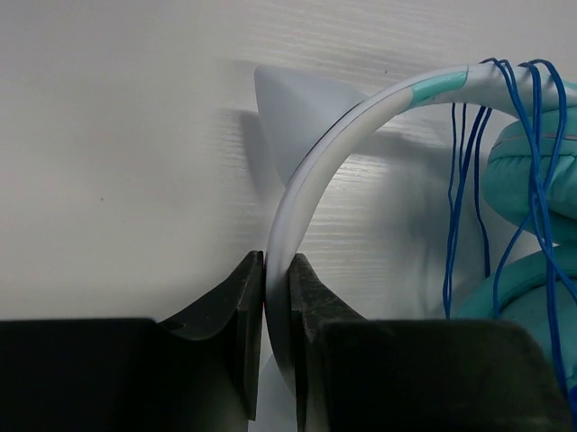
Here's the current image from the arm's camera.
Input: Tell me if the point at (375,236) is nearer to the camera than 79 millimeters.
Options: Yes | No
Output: No
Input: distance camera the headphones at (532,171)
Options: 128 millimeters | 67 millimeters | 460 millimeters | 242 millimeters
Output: 128 millimeters
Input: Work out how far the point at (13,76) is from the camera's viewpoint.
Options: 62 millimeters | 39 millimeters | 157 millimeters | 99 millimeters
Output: 157 millimeters
